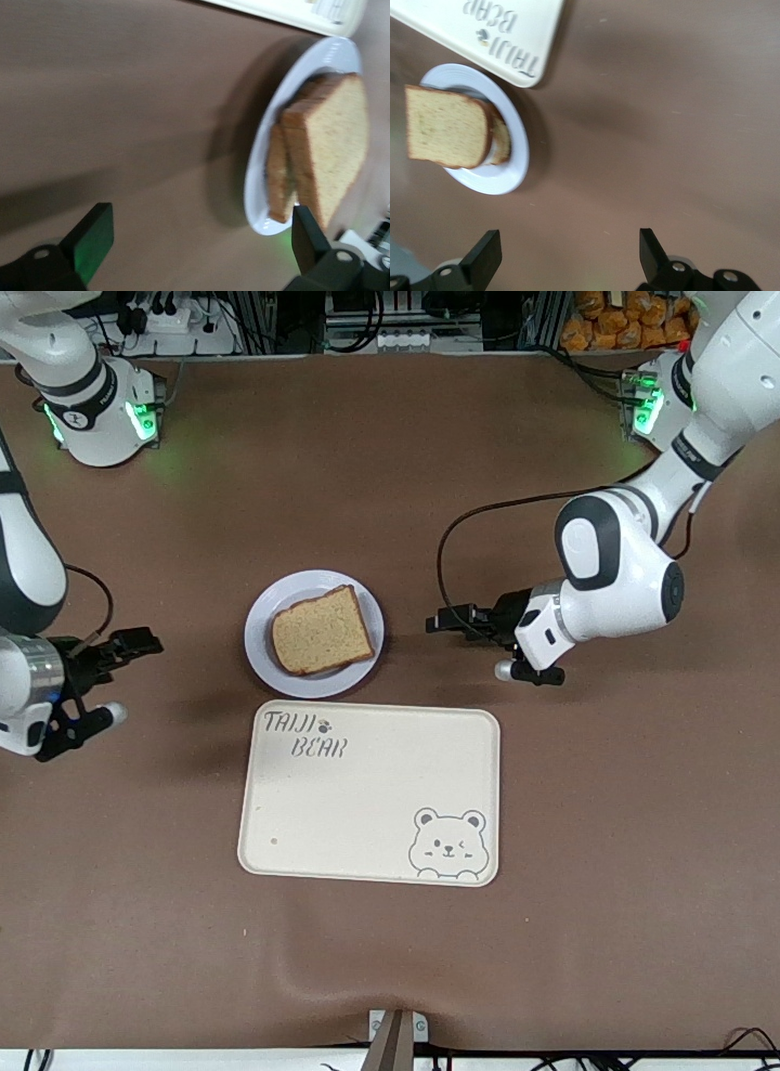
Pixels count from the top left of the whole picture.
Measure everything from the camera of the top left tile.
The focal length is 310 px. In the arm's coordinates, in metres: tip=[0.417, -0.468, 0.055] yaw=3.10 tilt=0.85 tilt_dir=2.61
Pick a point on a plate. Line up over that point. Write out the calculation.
Plate: at (260, 174)
Where the gripper would land: (139, 170)
Error right in the image ≈ 0.100 m
Error up in the image ≈ -0.046 m
Image right, in the arm's axes = (cos(yaw), sin(yaw)) = (cos(3.10), sin(3.10)) = (-0.999, 0.042)
Image up, in the arm's axes = (-sin(yaw), cos(yaw)) = (-0.042, -0.999)
Move = error right × image right + error up × image up = 0.100 × (-0.999, 0.042) + (-0.046) × (-0.042, -0.999) = (-0.098, 0.050) m
New position = tip + move = (0.417, -0.468) + (-0.098, 0.050) = (0.319, -0.418) m
Length of the move = √((-0.098)² + 0.050²) = 0.110 m
Lined up already (within 0.02 m)? 0.110 ≥ 0.02, so no
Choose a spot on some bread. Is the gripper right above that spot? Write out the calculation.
Bread: at (334, 141)
Where the gripper would land: (139, 170)
Error right in the image ≈ 0.153 m
Error up in the image ≈ -0.019 m (measured parallel to the ground, though from here the point appears above the landing spot)
Image right, in the arm's axes = (cos(yaw), sin(yaw)) = (cos(3.10), sin(3.10)) = (-0.999, 0.042)
Image up, in the arm's axes = (-sin(yaw), cos(yaw)) = (-0.042, -0.999)
Move = error right × image right + error up × image up = 0.153 × (-0.999, 0.042) + (-0.019) × (-0.042, -0.999) = (-0.152, 0.025) m
New position = tip + move = (0.417, -0.468) + (-0.152, 0.025) = (0.265, -0.443) m
Length of the move = √((-0.152)² + 0.025²) = 0.154 m
Lined up (within 0.02 m)? 0.154 ≥ 0.02, so no
